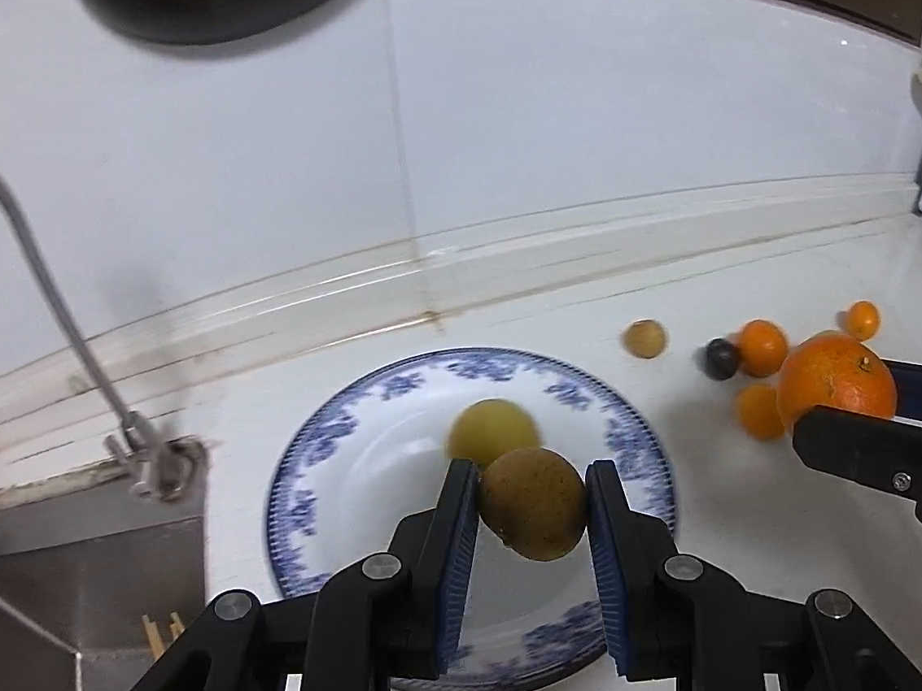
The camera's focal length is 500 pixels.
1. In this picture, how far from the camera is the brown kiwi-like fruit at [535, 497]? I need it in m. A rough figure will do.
That's 0.11 meters.
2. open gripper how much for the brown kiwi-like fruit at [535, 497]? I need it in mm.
Around 28 millimeters across.
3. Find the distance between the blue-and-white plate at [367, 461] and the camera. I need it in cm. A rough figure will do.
27 centimeters from the camera.
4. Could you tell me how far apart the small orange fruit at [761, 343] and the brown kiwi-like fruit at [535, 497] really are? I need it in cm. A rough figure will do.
Approximately 26 centimeters.
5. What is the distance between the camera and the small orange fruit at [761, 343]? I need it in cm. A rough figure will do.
Roughly 31 centimeters.
